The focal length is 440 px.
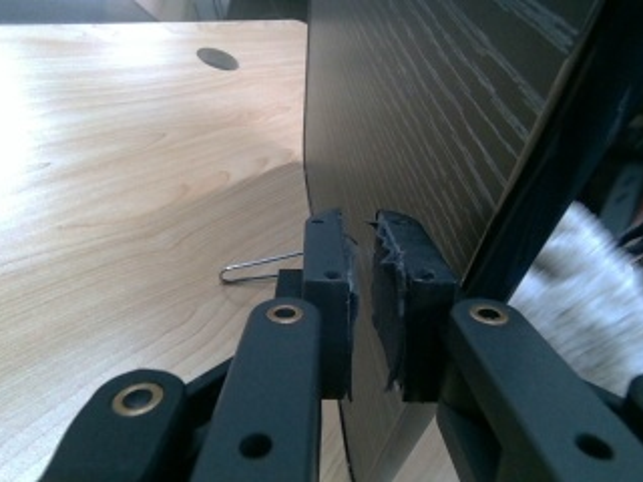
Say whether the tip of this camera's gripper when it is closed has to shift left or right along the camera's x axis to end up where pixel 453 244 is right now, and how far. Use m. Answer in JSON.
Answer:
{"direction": "right", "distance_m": 0.019}

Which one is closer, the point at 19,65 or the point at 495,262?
the point at 495,262

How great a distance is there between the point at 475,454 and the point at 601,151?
4.9cm

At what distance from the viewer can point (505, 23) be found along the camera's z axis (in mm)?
72

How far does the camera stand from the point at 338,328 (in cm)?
8.1

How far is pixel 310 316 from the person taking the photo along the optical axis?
7.3cm

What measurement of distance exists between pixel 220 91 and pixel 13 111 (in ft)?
0.631

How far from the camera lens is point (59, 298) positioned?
238mm

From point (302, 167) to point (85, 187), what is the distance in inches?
7.47

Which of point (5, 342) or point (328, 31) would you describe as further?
point (328, 31)

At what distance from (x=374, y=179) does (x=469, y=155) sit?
95mm

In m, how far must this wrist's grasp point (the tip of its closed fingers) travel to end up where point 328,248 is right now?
0.020

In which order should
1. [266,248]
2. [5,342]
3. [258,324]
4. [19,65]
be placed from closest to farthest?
[258,324] → [5,342] → [266,248] → [19,65]

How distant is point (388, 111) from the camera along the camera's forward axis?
159mm

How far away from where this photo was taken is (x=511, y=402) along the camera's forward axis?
5.5cm

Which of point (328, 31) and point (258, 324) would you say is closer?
point (258, 324)

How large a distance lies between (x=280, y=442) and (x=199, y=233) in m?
0.273

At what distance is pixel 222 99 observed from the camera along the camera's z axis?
17.45 inches

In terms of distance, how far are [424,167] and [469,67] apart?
0.098 ft

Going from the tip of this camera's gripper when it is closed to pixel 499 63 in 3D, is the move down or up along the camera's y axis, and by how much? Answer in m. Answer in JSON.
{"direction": "up", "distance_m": 0.032}

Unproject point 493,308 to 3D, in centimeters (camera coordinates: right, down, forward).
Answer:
(2.9, 1.1, 7.5)

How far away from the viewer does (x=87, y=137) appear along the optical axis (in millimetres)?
332

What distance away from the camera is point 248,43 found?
56.3 cm

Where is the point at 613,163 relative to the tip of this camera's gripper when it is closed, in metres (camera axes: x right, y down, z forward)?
(0.126, -0.038, 0.090)

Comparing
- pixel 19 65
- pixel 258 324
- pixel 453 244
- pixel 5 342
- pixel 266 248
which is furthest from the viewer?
pixel 19 65

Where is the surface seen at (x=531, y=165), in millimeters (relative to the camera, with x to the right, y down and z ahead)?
(31, -11, 66)

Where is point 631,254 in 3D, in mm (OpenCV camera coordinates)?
(134, 6, 189)
